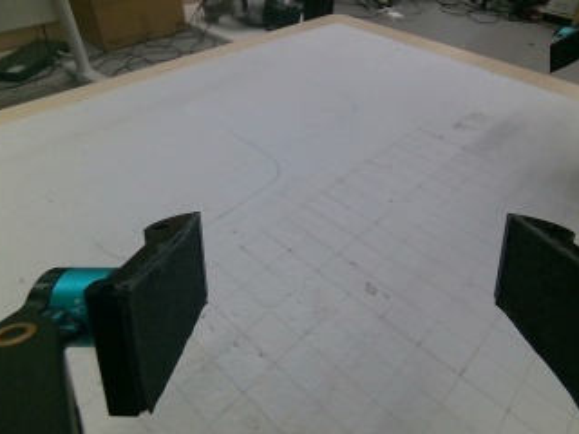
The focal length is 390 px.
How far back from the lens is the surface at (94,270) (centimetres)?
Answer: around 8.4 cm
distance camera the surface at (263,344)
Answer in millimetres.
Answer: around 199 mm
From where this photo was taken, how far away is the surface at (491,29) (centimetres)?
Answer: around 258.4 cm
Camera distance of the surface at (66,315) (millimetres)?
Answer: around 74 mm
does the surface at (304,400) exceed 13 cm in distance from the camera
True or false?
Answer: true
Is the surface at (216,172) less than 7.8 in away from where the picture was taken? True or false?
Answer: false
